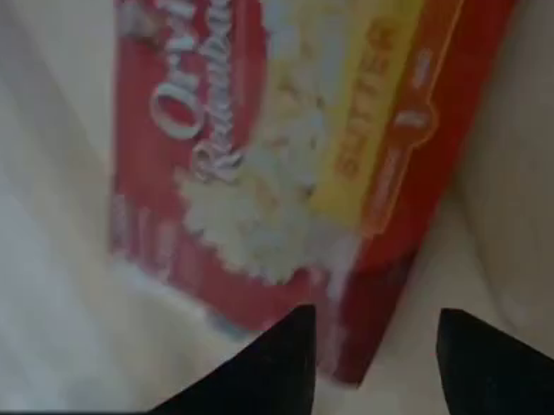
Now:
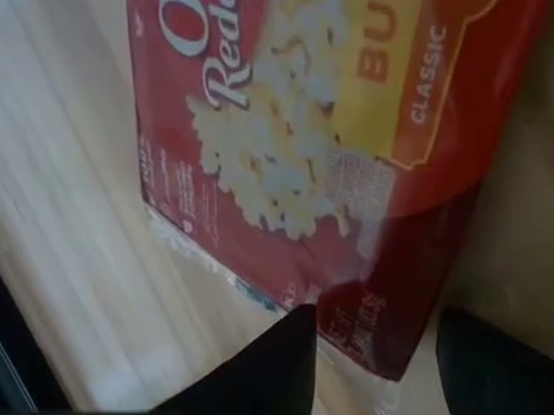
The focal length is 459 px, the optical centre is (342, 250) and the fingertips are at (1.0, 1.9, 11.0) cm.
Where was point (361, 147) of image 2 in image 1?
[334, 219]
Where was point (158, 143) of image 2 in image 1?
[137, 203]
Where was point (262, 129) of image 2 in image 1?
[249, 201]
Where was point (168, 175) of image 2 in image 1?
[146, 230]
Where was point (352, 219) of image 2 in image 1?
[324, 270]
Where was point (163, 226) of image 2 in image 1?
[131, 271]
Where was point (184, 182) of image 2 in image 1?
[164, 237]
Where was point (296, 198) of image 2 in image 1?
[276, 253]
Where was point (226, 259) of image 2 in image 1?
[201, 300]
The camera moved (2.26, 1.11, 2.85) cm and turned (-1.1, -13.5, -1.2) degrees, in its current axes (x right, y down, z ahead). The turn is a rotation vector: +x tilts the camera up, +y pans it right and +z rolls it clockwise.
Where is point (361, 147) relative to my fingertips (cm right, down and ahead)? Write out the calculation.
In image 1: (334, 219)
Lens distortion: small
Without the rotation = (334, 219) rotated by (1.1, 13.5, 1.2) degrees = (445, 210)
Disparity in x = 445 − 361 = 84 px
Pixels from centre = 445 − 342 = 103 px
Depth = (focal length × move right − pixels from centre × move ahead) / disparity = (459 × 2.26 − 103 × 2.85) / 84 = (1037.34 − 293.55) / 84 = 743.79 / 84 = 8.9 cm
Right of the camera = (x − centre x) × depth / focal length = (361 − 342) × 8.9 / 459 = 0.4 cm
Down from the camera = (y − centre y) × depth / focal length = (147 − 250) × 8.9 / 459 = -2.0 cm
Offset = (right, down, depth) − fingertips = (0.4, -2.0, 8.9) − (1.0, 1.9, 11.0) = (-0.6, -3.9, -2.1) cm
Would closing now pinch that exact spot? no
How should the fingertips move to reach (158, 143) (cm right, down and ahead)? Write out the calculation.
In image 1: (137, 203)
Lens distortion: small
Without the rotation = (137, 203) rotated by (1.1, 13.5, 1.2) degrees = (257, 195)
Disparity in x = 257 − 158 = 99 px
Pixels from centre = 257 − 342 = -85 px
Depth = (focal length × move right − pixels from centre × move ahead) / disparity = (459 × 2.26 − (-85) × 2.85) / 99 = (1037.34 − (-242.25)) / 99 = 1279.59 / 99 = 12.9 cm
Right of the camera = (x − centre x) × depth / focal length = (158 − 342) × 12.9 / 459 = -5.2 cm
Down from the camera = (y − centre y) × depth / focal length = (143 − 250) × 12.9 / 459 = -3.0 cm
Offset = (right, down, depth) − fingertips = (-5.2, -3.0, 12.9) − (1.0, 1.9, 11.0) = (-6.2, -4.9, 1.9) cm
Would closing now pinch that exact spot? no
